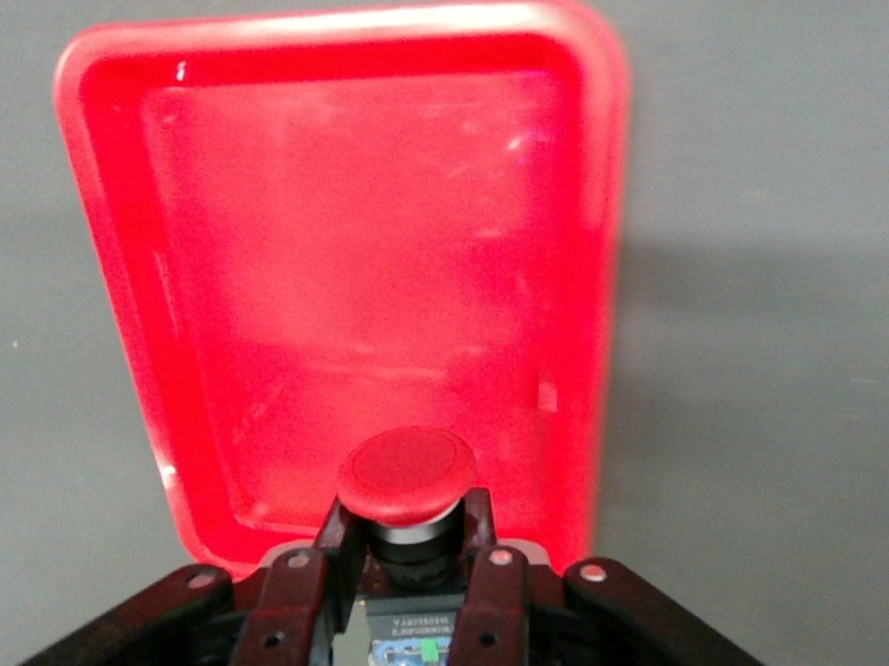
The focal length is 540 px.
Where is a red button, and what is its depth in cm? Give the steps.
Location: (406, 475)
Edge pixels: (339, 477), (474, 477)
Apparent size = 474 - 339 = 135 px
Physical size ≈ 3.5 cm
Distance from the camera = focal length * physical size / apparent size = 540 * 3.5 / 135 = 14.0 cm
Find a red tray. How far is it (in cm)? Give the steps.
Location: (353, 208)
Edge pixels: (112, 297), (612, 282)
Apparent size = sqrt((612 - 112)^2 + (297 - 282)^2) = 500 px
Physical size ≈ 26.8 cm
Distance from the camera = focal length * physical size / apparent size = 540 * 26.8 / 500 = 28.9 cm
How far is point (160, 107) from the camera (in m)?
0.279
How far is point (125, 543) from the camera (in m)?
0.414
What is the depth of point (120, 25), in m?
0.247
